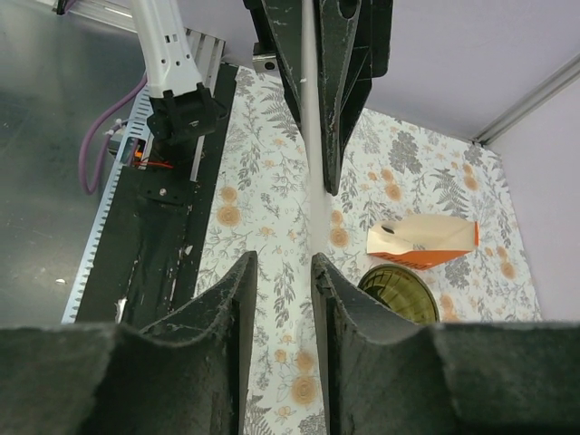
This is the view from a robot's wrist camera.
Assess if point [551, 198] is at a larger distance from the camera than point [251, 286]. Yep.
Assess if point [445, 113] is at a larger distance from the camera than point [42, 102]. Yep.
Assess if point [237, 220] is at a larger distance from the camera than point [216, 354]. Yep.
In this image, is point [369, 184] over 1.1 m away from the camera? Nope.
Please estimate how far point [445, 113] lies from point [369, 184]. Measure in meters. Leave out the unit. 0.37
